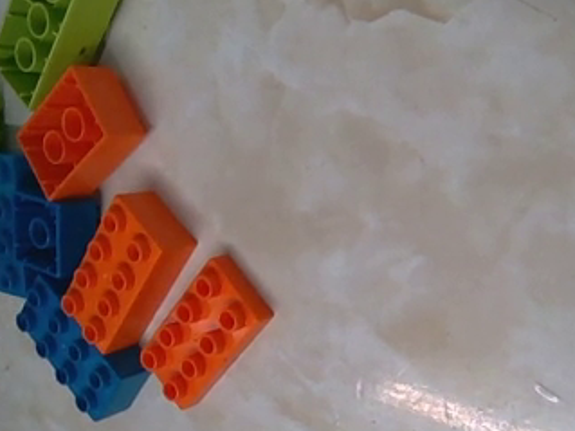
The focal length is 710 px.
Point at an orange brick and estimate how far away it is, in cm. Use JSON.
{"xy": [85, 125], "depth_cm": 27.1}
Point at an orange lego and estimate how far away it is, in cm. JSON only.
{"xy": [222, 312], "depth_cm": 26.6}
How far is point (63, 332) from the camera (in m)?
0.31
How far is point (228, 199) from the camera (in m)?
0.27
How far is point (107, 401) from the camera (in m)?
0.31
